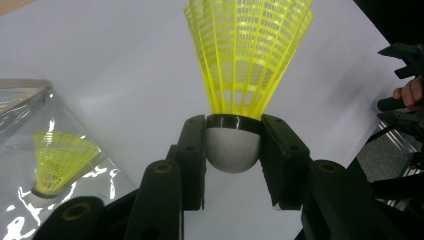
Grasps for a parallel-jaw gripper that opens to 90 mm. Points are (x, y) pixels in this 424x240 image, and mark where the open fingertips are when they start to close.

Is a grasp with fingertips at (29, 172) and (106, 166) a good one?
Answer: Yes

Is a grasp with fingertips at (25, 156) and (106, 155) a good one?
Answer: Yes

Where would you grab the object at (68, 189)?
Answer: [[32, 169], [103, 164]]

